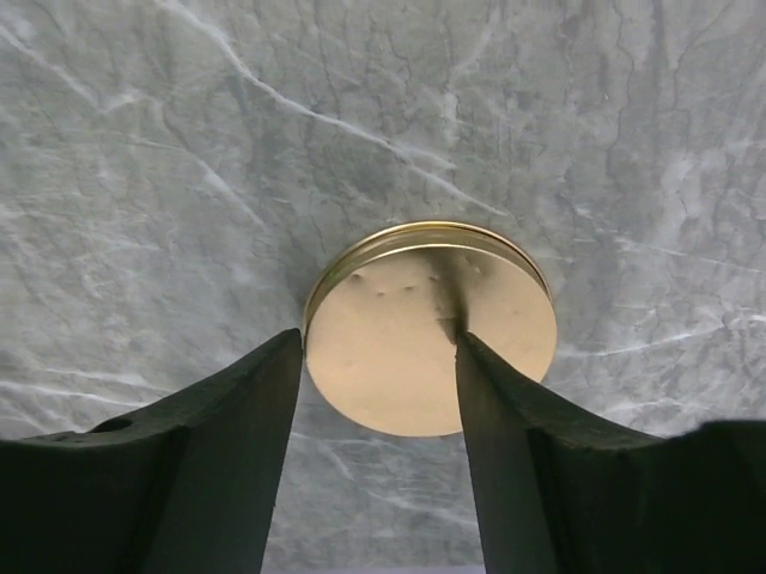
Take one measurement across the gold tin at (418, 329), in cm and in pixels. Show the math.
Real size ≈ 8.3 cm
Edges: (320, 391), (531, 260)
Size in the image = √((531 - 320)² + (391 - 260)²) = 248 px
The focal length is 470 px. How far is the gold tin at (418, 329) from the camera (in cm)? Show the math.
Depth = focal length · real size / size in the image = 470 · 8.3 / 248 = 15.7 cm
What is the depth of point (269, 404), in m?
0.117
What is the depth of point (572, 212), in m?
0.140
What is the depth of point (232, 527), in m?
0.092
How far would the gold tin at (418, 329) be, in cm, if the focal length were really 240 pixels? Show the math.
Depth = focal length · real size / size in the image = 240 · 8.3 / 248 = 8.0 cm
